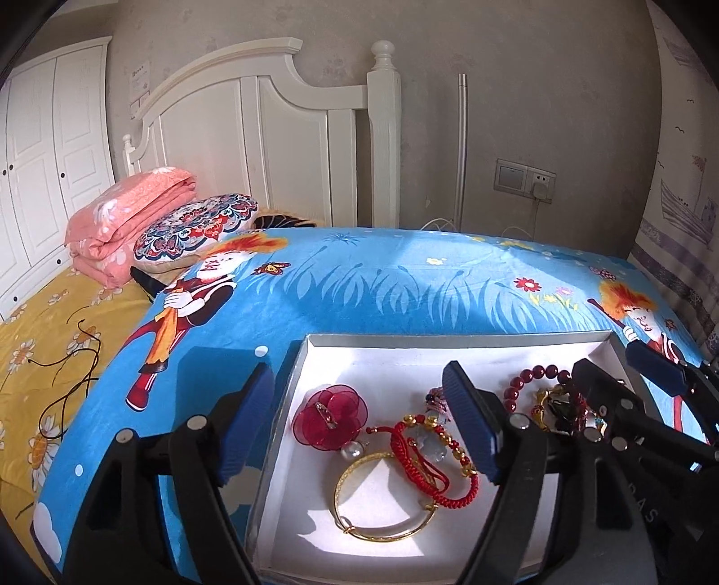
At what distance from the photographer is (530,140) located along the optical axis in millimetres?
531

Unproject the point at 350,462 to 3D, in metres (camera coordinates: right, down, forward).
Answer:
(-0.005, 0.103, 0.150)

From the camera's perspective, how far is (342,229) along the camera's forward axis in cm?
42.6

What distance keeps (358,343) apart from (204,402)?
5.35 inches

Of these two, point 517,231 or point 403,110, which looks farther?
point 517,231

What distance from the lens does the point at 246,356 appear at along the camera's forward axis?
22.9 centimetres

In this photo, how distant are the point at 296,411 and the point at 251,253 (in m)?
0.272

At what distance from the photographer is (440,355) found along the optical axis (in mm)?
203

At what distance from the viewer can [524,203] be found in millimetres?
629

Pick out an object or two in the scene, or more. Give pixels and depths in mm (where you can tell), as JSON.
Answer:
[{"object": "shallow white box", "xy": [314, 360], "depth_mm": 203}, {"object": "gold bangle", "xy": [386, 497]}, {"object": "red braided cord bracelet", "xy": [430, 467]}, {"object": "red flower brooch", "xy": [331, 421], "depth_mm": 158}]

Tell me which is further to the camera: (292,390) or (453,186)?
(453,186)

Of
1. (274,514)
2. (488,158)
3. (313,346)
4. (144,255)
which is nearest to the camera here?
(274,514)

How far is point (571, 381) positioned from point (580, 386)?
0.071 m

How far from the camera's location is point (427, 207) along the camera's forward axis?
749mm

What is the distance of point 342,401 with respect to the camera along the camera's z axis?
16.8 centimetres

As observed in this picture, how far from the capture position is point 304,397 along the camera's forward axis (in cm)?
17.7

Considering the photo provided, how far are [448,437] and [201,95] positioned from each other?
1195 millimetres

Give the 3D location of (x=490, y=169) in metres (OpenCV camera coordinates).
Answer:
(0.349, -0.334, 0.622)
